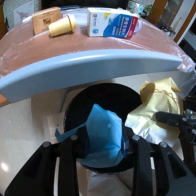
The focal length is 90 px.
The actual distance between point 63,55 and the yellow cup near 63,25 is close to 3.4 in.
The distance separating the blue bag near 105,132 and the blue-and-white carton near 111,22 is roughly 5.8 in.
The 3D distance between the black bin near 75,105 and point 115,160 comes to 6.5 in.
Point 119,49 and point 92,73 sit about 1.5 in from each other.
